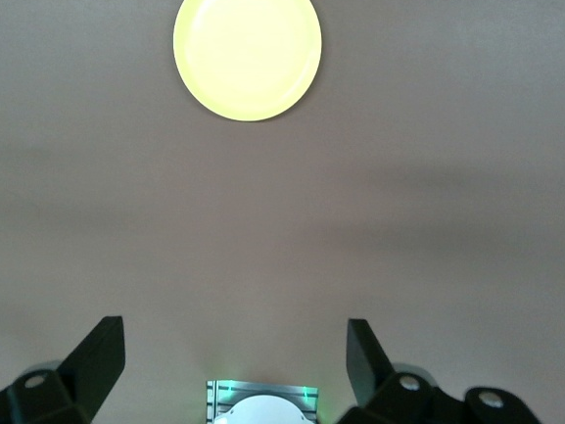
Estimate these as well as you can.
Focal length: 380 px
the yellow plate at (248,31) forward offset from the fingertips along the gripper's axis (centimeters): 34.3
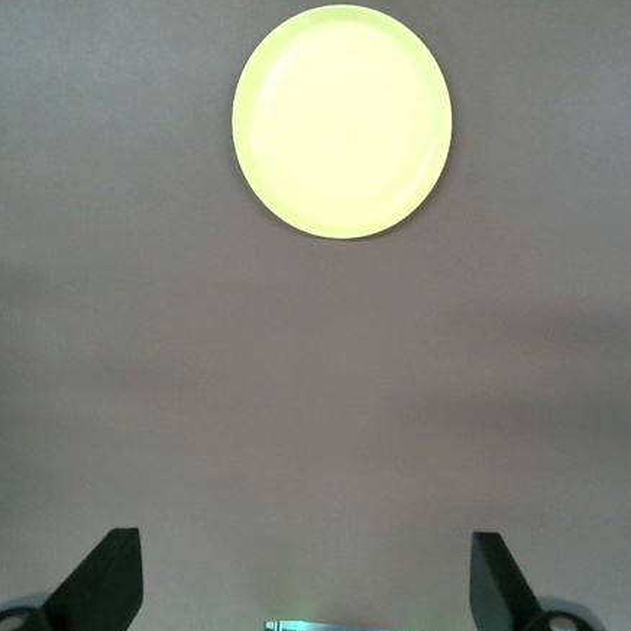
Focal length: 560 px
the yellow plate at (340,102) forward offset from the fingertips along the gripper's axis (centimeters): 34.2
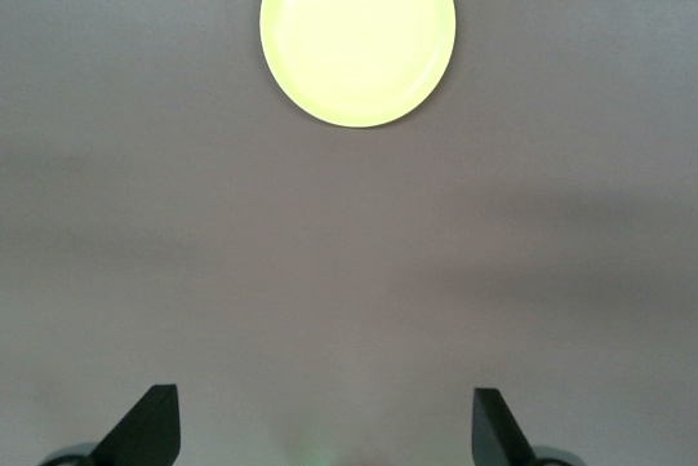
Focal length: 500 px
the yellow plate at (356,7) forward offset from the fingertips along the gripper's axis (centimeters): 34.3
